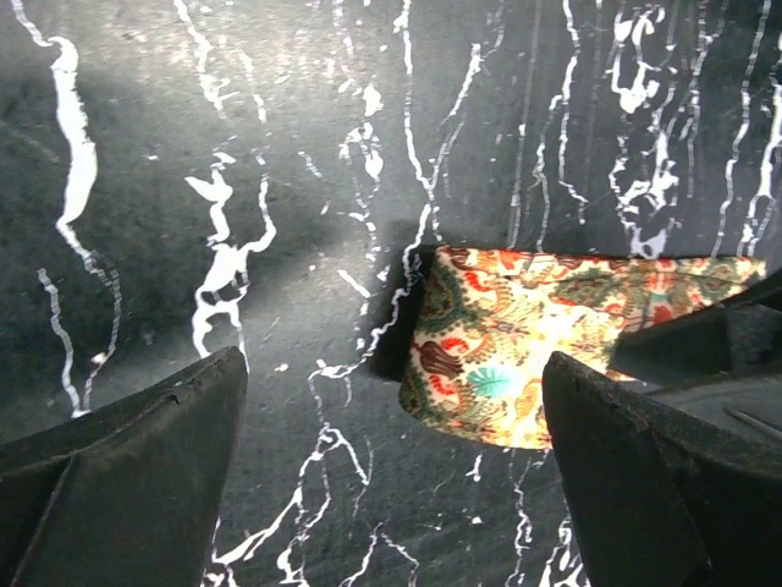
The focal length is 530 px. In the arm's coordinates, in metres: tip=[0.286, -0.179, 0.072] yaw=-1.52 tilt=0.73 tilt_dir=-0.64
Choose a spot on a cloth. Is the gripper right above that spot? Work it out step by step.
Cloth: at (516, 306)
Going straight down, the gripper lands at: (317, 301)
Error right in the picture: about 0.059 m
Error up in the picture: about 0.001 m
Picture right, in the arm's axes = (cos(yaw), sin(yaw)) = (cos(-1.52), sin(-1.52)) = (0.051, -0.999)
Picture up, in the arm's axes = (-sin(yaw), cos(yaw)) = (0.999, 0.051)
Move = error right * picture right + error up * picture up = 0.059 * (0.051, -0.999) + 0.001 * (0.999, 0.051) = (0.004, -0.059) m
Target = tip + move = (0.286, -0.179) + (0.004, -0.059) = (0.290, -0.238) m
Length of the move = sqrt(0.004^2 + (-0.059)^2) = 0.059 m
Lined up (within 0.02 m)? 0.059 >= 0.02, so no
